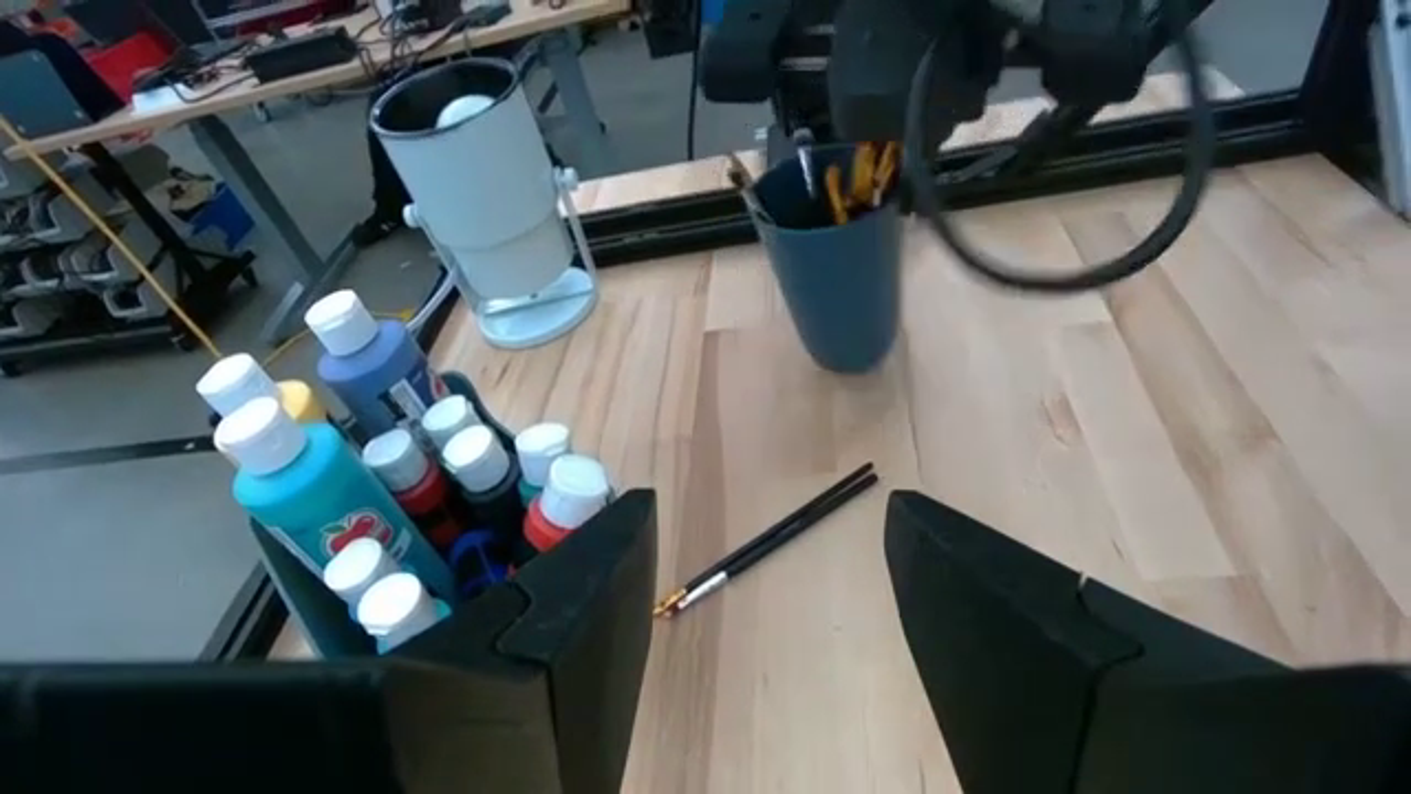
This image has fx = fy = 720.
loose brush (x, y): (772, 537)
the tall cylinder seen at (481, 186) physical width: 4.2 inches
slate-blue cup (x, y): (836, 265)
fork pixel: no fork visible
